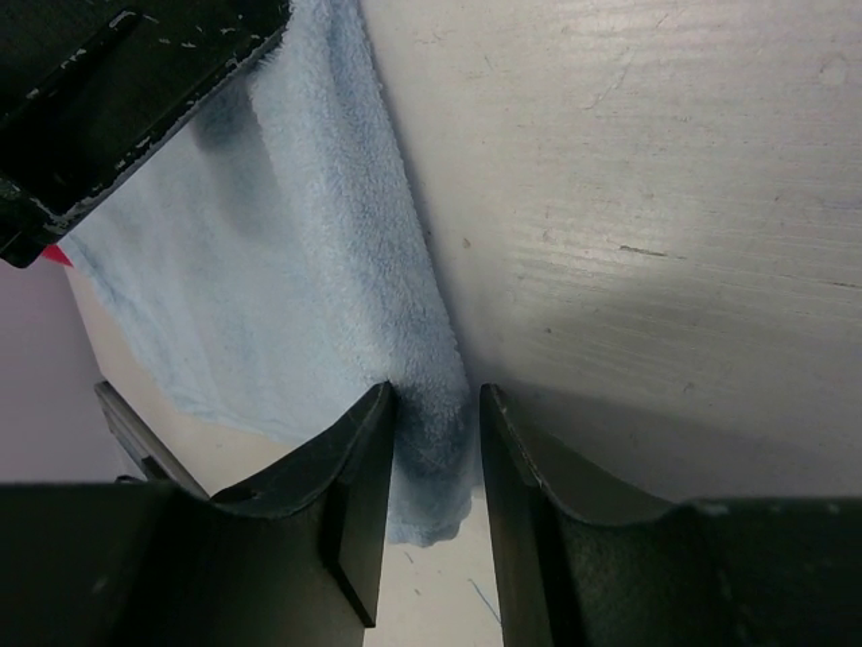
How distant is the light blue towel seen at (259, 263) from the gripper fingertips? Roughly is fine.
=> about 0.11 meters
